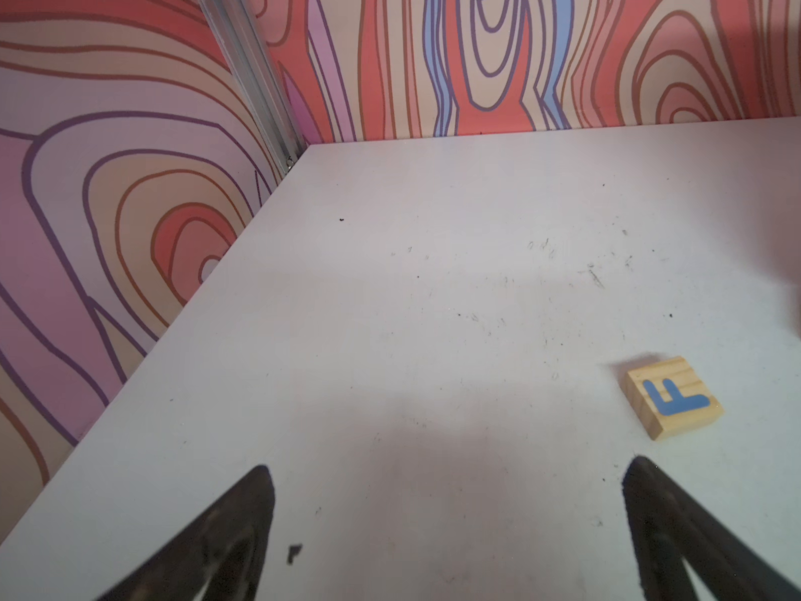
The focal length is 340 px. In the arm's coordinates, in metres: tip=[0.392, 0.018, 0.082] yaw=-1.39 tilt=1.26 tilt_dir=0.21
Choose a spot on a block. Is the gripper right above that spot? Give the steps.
Block: pixel (676, 405)
Spot straight below the gripper: (451, 543)
Error right in the picture: about 0.105 m
Error up in the picture: about 0.043 m
Picture right, in the arm's axes = (cos(yaw), sin(yaw)) = (cos(-1.39), sin(-1.39)) = (0.180, -0.984)
Picture up, in the arm's axes = (-sin(yaw), cos(yaw)) = (0.984, 0.180)
Move = error right * picture right + error up * picture up = 0.105 * (0.180, -0.984) + 0.043 * (0.984, 0.180) = (0.061, -0.096) m
New position = tip + move = (0.392, 0.018) + (0.061, -0.096) = (0.453, -0.078) m
Length of the move = sqrt(0.061^2 + (-0.096)^2) = 0.114 m
Lined up (within 0.02 m)? 0.114 >= 0.02, so no
